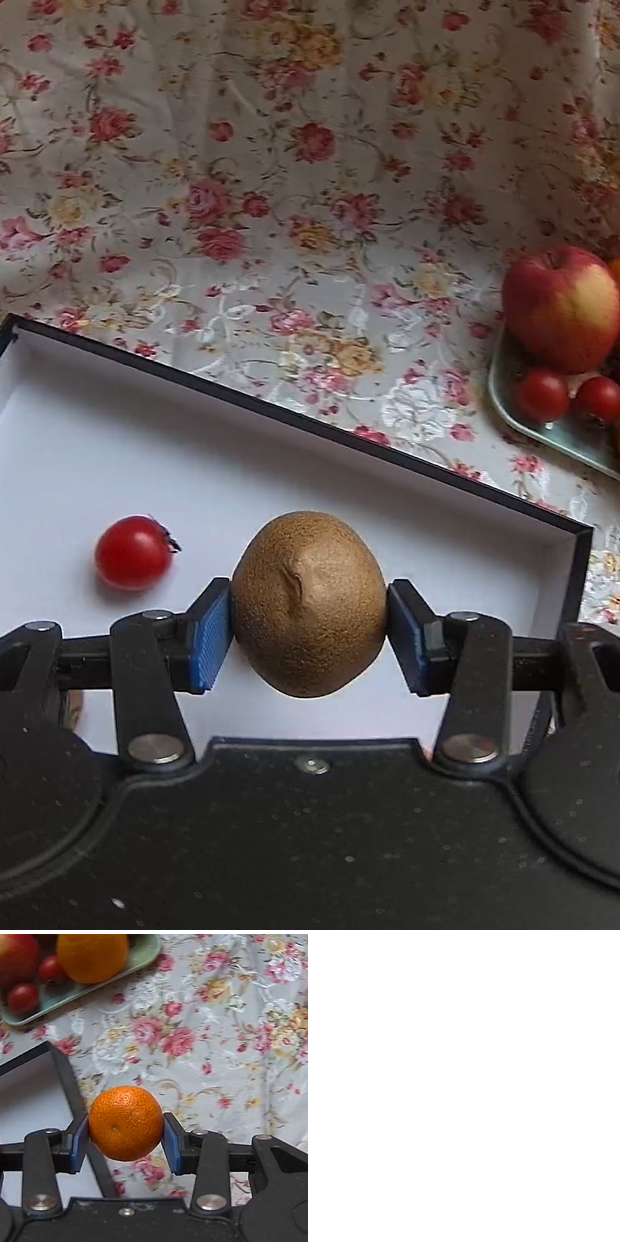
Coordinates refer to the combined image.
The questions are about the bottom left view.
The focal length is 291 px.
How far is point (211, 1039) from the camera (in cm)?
22.9
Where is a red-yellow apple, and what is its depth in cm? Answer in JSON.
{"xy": [6, 953], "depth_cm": 25.3}
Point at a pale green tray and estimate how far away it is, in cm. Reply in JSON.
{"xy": [140, 957], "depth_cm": 27.9}
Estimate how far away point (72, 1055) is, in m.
0.258
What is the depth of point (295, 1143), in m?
0.180
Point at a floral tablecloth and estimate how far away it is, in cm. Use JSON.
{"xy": [218, 1034], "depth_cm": 22.9}
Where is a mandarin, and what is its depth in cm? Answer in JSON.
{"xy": [125, 1123], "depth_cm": 11.7}
